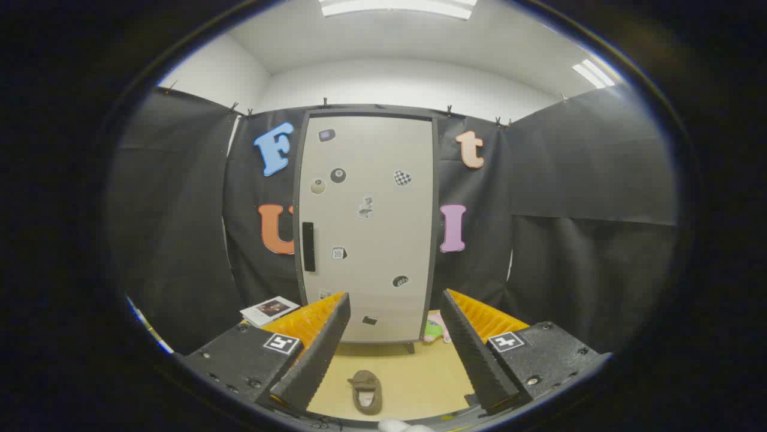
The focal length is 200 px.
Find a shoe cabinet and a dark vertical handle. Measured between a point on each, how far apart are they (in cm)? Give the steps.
Shoe cabinet: at (367, 228), depth ≈ 51.1 cm
Dark vertical handle: at (308, 246), depth ≈ 49.0 cm
Gap in the image plane ≈ 16.5 cm
Depth gap = 51.1 − 49.0 = 2.1 cm
Straight-line distance = √(gap in the image plane² + depth gap²) = √(16.5² + 2.1²) = 16.6 cm
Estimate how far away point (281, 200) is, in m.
0.98
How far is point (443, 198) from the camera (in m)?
1.12
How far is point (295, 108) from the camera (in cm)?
97.3
